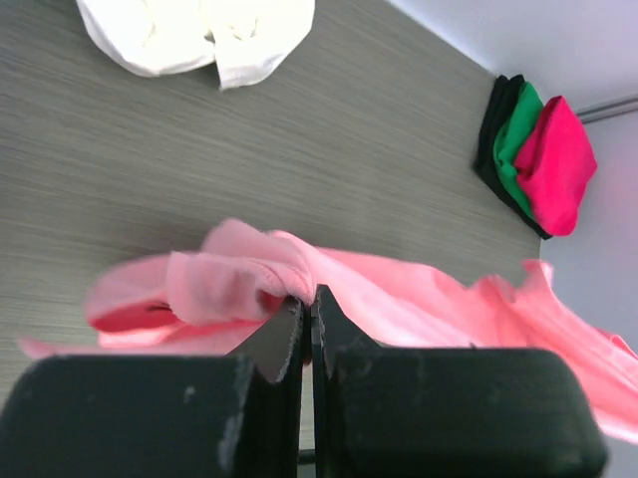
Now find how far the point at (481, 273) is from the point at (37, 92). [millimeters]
Best guess: 716 millimeters.
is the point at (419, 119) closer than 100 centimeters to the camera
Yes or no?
yes
